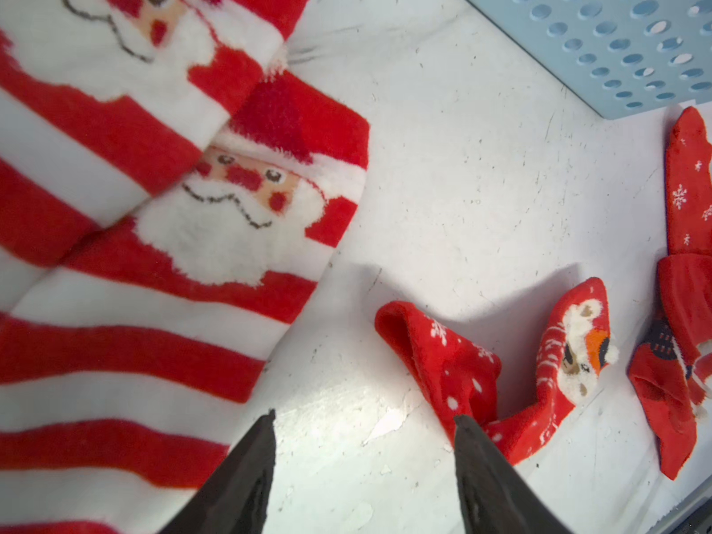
the blue basket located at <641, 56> relative to gripper: 0.148 metres to the right, 0.108 metres up and 0.130 metres forward
lateral correction for the snowflake sock located at <454, 370>: right
the snowflake sock located at <454, 370> distance along gripper axis: 0.044 metres
